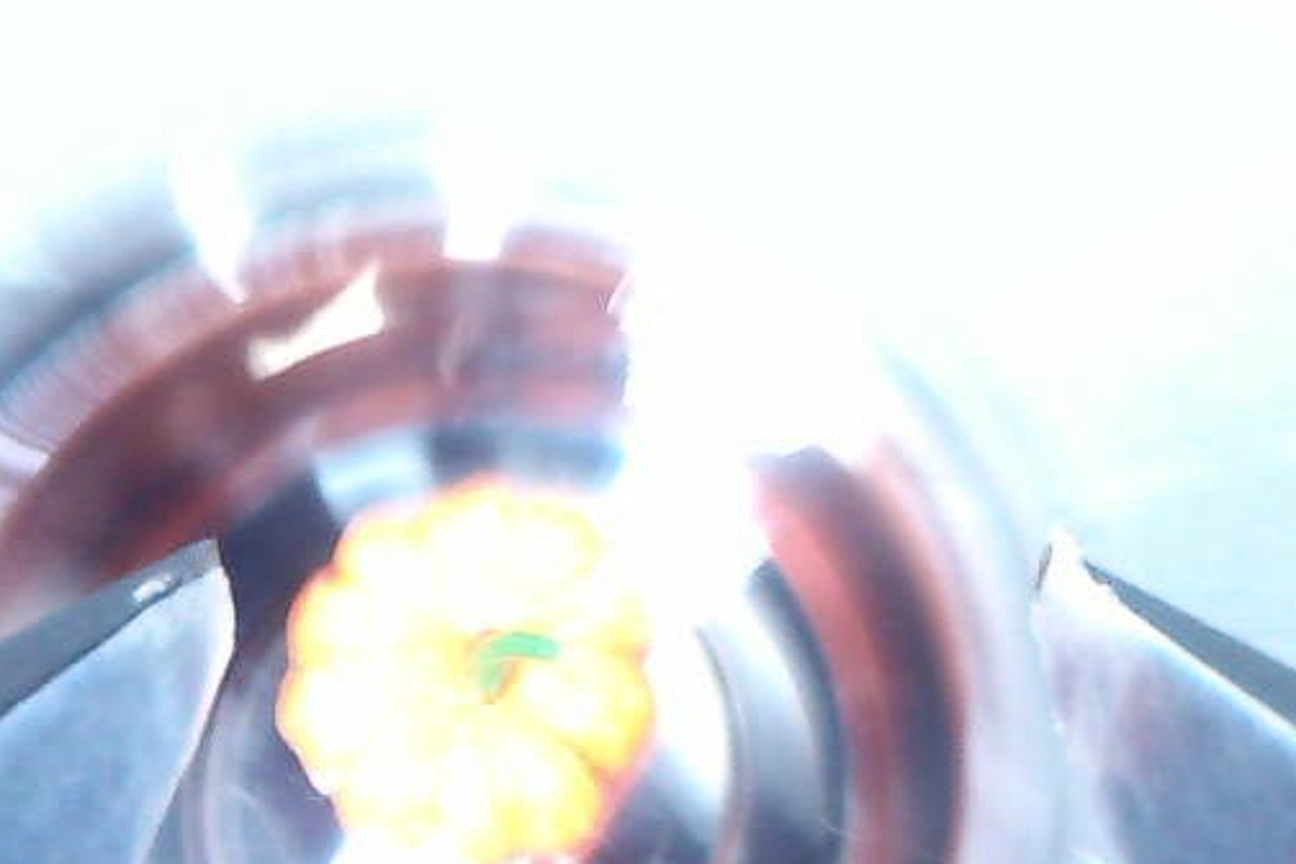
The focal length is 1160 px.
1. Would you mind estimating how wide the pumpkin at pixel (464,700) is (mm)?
Roughly 82 millimeters
